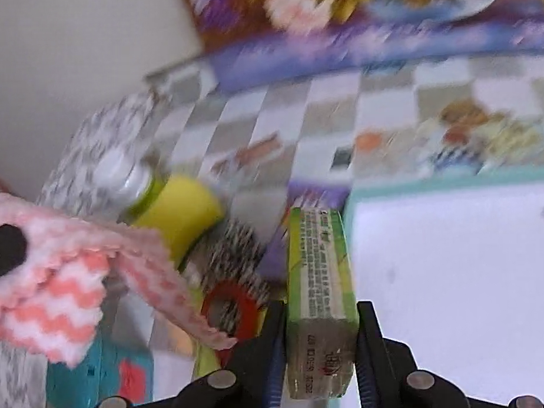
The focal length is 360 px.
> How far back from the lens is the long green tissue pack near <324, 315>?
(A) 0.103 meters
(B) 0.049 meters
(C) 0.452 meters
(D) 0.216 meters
A
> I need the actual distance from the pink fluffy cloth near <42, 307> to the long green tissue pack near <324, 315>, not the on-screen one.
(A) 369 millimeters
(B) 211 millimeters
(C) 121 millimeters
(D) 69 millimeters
C
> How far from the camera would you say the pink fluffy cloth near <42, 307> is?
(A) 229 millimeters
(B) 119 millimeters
B
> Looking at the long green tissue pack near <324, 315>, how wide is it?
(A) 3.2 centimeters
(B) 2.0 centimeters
B
